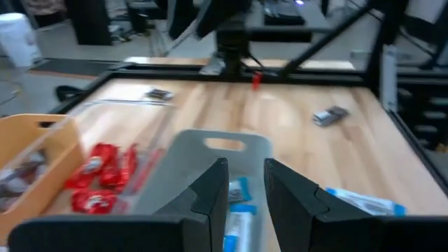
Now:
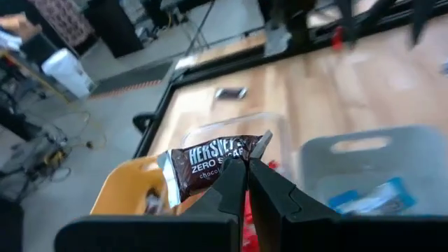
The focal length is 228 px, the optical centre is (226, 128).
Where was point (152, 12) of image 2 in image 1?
[134, 17]
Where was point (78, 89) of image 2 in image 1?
[20, 57]
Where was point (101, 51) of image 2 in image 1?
[64, 32]
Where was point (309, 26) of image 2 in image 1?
[241, 63]
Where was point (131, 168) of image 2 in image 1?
[27, 119]
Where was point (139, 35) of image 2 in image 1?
[112, 31]
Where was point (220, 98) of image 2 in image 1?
[148, 94]
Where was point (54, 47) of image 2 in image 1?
[9, 7]
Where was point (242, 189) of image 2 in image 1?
on the gripper
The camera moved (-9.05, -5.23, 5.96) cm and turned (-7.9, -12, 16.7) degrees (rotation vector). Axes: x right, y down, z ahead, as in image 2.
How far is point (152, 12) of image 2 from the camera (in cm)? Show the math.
Same point in image 1: (134, 17)
Lens distortion: small
Without the rotation = (134, 17) rotated by (7.9, 12, -16.7) degrees = (149, 11)
Shift in x = 149 - 152 = -3 px, too small to triangulate
Estimated depth ≈ 420.3 cm
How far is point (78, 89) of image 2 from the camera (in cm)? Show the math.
Same point in image 1: (20, 57)
Lens distortion: small
Without the rotation = (20, 57) rotated by (7.9, 12, -16.7) degrees = (75, 85)
Shift in y = 85 - 89 = -4 px, too small to triangulate
Estimated depth ≈ 354.5 cm
